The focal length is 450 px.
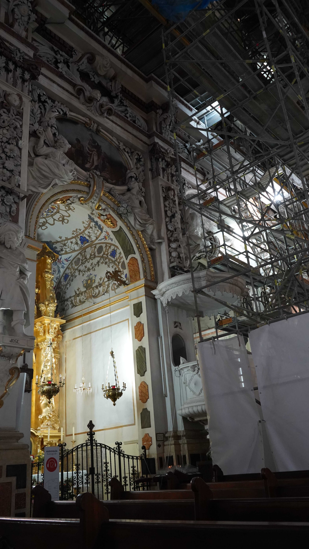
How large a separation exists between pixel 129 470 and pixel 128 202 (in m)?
5.95

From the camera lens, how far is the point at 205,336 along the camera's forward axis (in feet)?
51.9

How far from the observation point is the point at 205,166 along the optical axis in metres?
14.3

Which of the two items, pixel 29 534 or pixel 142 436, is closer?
pixel 29 534

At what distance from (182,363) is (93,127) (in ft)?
19.1

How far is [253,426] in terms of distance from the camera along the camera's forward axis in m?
6.77

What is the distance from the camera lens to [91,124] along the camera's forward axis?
10523 millimetres

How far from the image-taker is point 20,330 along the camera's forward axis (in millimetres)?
6840

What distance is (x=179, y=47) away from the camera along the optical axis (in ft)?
39.6

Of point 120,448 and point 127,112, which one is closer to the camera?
point 120,448

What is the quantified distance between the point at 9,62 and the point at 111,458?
8378 mm

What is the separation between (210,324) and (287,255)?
29.0 feet

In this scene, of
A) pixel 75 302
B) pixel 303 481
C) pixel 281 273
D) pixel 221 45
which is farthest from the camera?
pixel 75 302

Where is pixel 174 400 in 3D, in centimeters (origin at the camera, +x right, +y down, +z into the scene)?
(42, 268, 953)

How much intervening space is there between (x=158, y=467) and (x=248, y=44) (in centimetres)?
1018

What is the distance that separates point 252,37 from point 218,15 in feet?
4.06

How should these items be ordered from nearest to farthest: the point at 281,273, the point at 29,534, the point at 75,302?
the point at 29,534
the point at 281,273
the point at 75,302

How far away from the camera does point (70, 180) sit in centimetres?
934

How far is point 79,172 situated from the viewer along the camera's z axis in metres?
9.84

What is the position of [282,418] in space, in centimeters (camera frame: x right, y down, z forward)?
(176, 198, 620)

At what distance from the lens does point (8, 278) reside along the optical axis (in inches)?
272

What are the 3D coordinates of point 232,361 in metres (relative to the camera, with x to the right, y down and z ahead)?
(1.26, 1.41, 7.26)

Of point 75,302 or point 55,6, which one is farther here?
point 75,302
